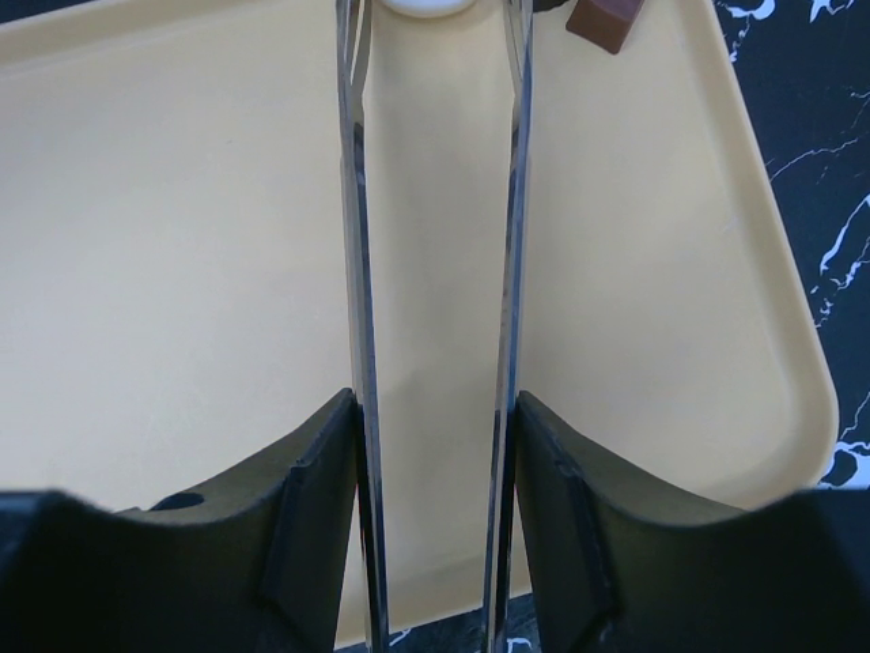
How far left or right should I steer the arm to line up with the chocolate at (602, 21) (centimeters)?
Something like 5.7 centimeters to the right.
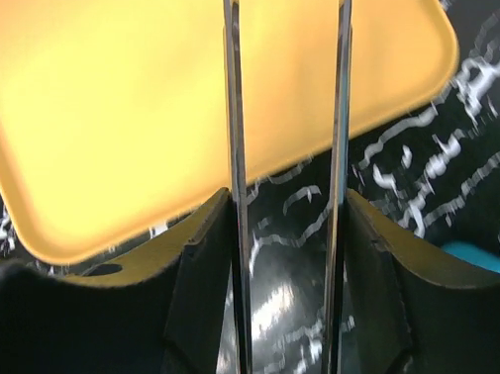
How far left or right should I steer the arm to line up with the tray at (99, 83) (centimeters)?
Something like 12.8 centimeters to the left.
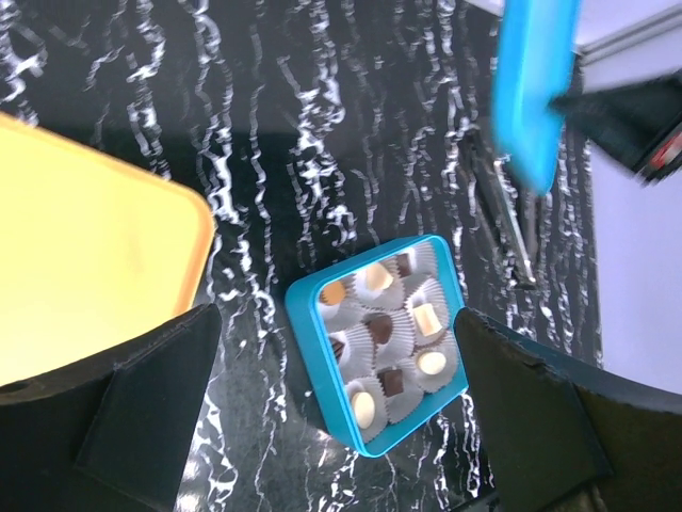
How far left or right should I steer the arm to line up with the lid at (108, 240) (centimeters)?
Something like 18.8 centimeters to the left.
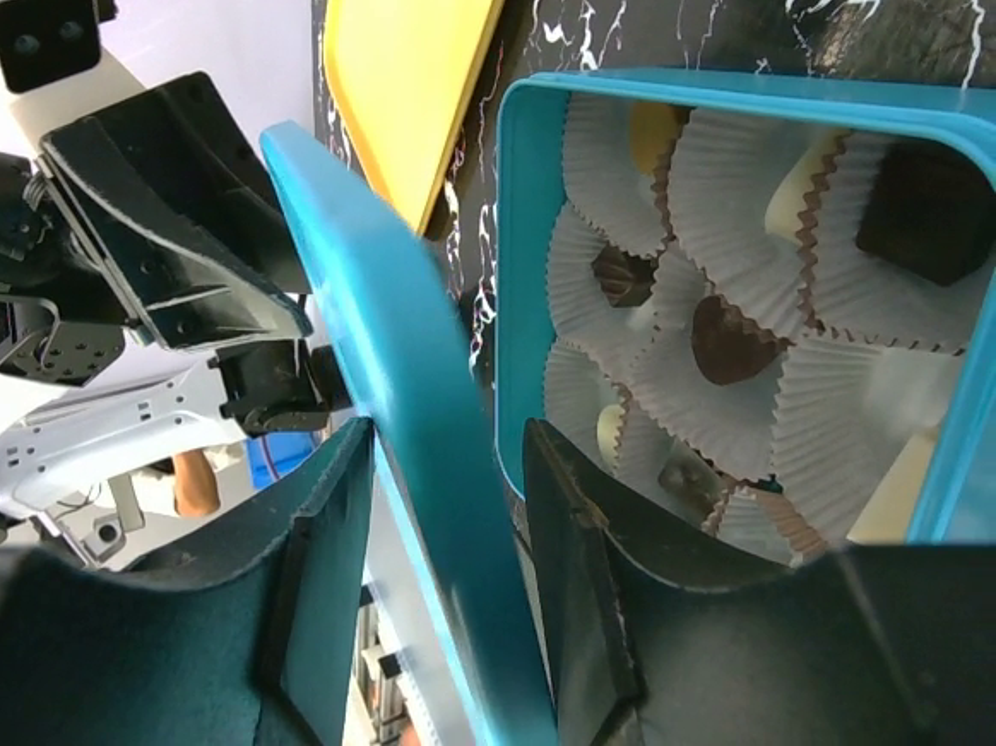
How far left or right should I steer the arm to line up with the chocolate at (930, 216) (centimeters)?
Something like 11.7 centimeters to the right.
